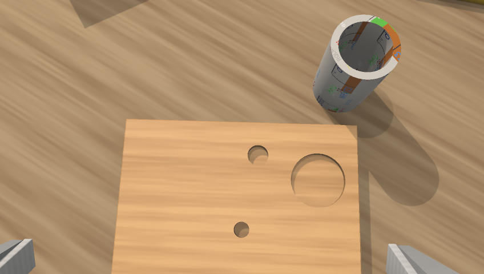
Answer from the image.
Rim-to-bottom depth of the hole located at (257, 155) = 5 millimeters
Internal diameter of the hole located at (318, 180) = 28 millimeters
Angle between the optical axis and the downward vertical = 13 degrees
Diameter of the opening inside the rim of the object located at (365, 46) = 24 millimeters
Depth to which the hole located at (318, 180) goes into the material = 3 millimeters
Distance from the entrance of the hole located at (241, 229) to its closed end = 11 millimeters
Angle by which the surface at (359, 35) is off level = 90 degrees
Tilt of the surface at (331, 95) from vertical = 1 degree
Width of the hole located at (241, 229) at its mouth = 8 millimeters
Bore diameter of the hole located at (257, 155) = 11 millimeters
